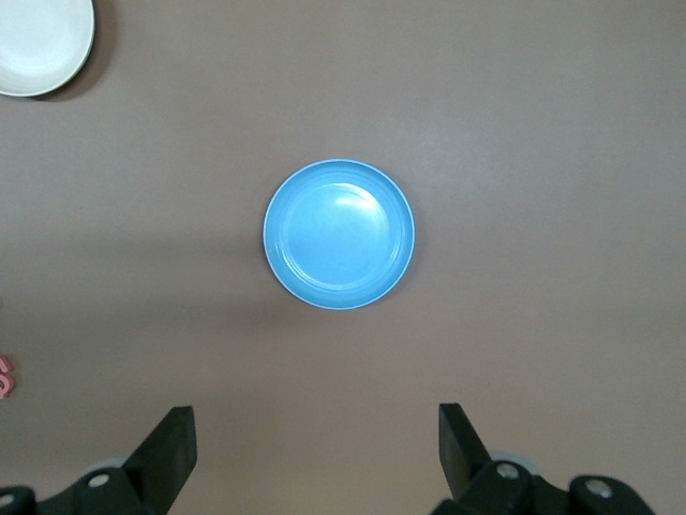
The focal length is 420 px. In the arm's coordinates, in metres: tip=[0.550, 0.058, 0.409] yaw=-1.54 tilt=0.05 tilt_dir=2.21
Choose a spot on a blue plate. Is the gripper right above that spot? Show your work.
Blue plate: pixel (339, 224)
Going straight down, the gripper lands at: (346, 260)
Gap right in the image ≈ -0.009 m
Gap up in the image ≈ 0.048 m
Image right, in the arm's axes = (cos(yaw), sin(yaw)) = (cos(-1.54), sin(-1.54)) = (0.031, -1.000)
Image up, in the arm's axes = (-sin(yaw), cos(yaw)) = (1.000, 0.031)
Move = gap right × image right + gap up × image up = -0.009 × (0.031, -1.000) + 0.048 × (1.000, 0.031) = (0.048, 0.010) m
Target = tip + move = (0.550, 0.058) + (0.048, 0.010) = (0.598, 0.068) m
Length of the move = √(0.048² + 0.010²) = 0.049 m
Lined up (within 0.02 m)? 0.049 ≥ 0.02, so no
